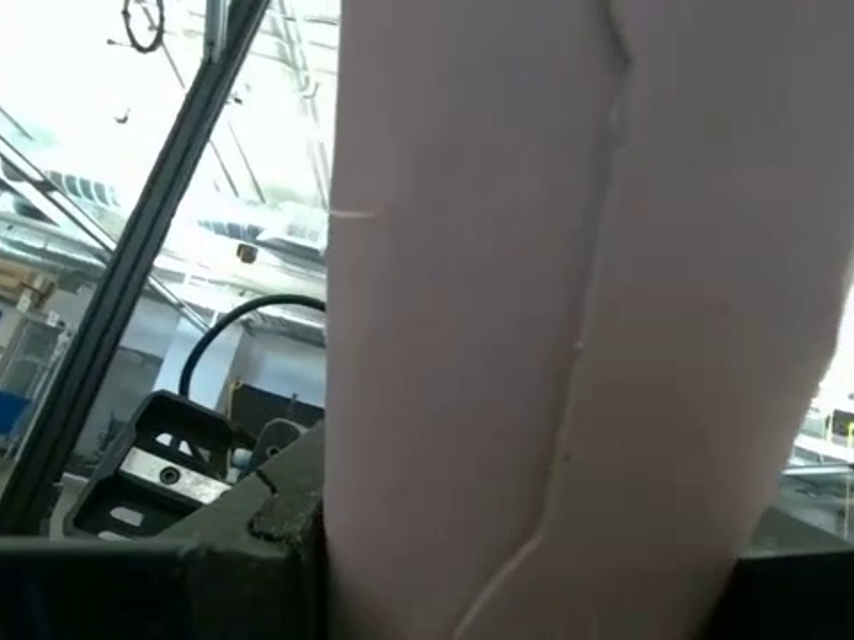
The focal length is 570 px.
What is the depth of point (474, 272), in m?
0.053
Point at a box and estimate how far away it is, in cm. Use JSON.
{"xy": [570, 356], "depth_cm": 5.2}
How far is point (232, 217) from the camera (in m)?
3.596
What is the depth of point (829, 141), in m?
0.048
